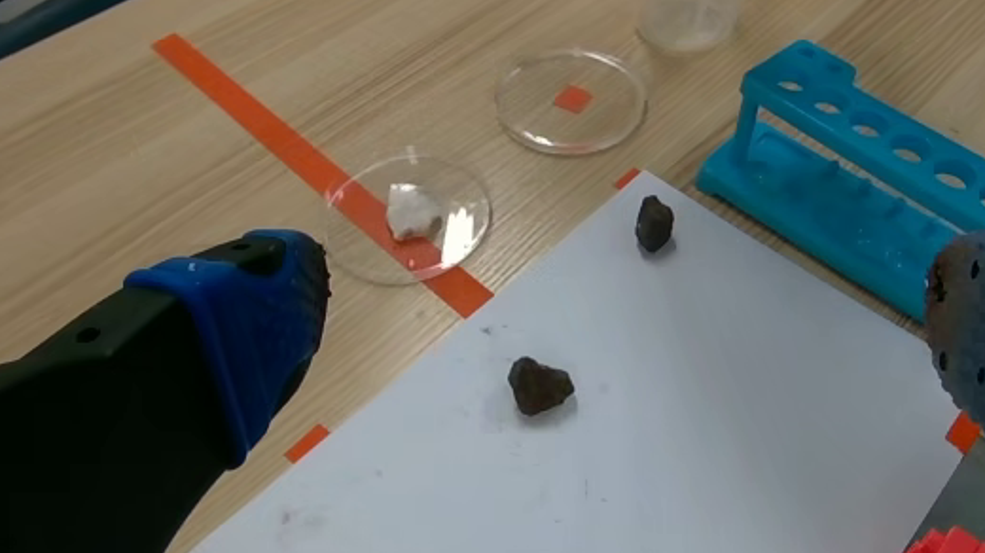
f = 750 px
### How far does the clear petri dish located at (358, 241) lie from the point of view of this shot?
0.398 metres

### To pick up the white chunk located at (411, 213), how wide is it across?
0.028 metres

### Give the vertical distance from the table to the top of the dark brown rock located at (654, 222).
0.027 metres

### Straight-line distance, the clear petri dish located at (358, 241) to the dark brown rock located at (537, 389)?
0.140 metres

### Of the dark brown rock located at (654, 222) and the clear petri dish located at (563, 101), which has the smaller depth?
The dark brown rock

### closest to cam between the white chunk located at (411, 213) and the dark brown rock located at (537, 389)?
The dark brown rock

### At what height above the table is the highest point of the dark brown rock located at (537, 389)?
0.027 metres

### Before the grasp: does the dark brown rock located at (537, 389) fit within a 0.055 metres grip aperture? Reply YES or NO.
YES

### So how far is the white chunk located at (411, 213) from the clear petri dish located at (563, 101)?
0.130 metres

